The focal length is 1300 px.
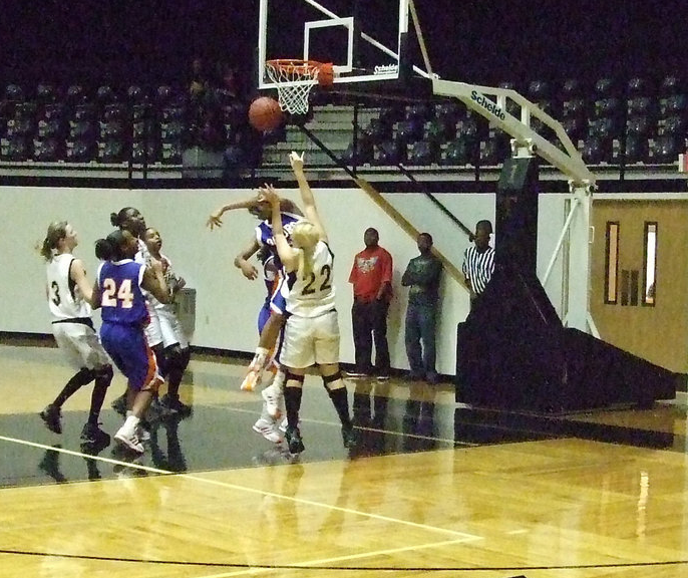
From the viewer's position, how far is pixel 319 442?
1053cm

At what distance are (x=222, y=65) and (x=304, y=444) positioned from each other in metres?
12.7

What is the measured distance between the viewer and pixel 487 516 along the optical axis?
308 inches

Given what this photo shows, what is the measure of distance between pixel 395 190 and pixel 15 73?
984cm

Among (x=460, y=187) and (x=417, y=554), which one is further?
(x=460, y=187)

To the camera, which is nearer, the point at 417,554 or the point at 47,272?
the point at 417,554

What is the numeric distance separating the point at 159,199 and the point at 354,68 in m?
7.80

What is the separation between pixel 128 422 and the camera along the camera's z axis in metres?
9.60

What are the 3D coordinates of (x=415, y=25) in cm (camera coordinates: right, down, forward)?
(66, -243, 1199)

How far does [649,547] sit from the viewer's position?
280 inches

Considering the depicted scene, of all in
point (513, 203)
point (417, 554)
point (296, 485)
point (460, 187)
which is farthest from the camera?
point (460, 187)

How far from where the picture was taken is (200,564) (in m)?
6.38

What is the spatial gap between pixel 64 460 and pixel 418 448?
9.28 feet

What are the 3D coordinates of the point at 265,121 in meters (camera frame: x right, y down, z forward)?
(-0.73, -1.55, 12.07)

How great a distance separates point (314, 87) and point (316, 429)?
3.23 meters

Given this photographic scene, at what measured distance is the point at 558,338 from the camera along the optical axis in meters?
12.5

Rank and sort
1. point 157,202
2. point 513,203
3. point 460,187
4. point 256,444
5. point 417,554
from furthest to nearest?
point 157,202 → point 460,187 → point 513,203 → point 256,444 → point 417,554

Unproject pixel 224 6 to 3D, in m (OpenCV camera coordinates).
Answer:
(-2.11, -4.98, 22.86)

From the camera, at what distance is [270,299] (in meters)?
11.1

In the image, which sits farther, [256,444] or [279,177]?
[279,177]

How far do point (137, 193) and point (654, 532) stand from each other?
13360mm

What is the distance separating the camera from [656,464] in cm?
1003

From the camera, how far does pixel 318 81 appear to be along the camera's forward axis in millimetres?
12071
